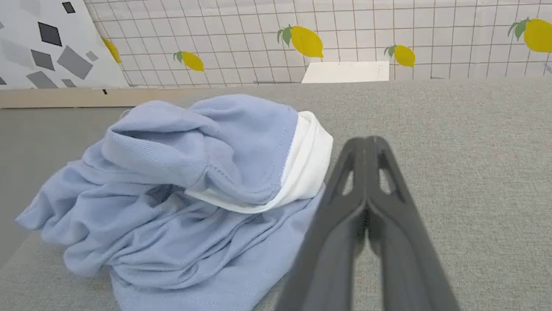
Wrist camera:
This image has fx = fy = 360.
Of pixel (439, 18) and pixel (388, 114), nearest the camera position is pixel (388, 114).
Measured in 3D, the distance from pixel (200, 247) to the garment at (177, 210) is 28 mm.
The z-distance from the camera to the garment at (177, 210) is 251 mm.
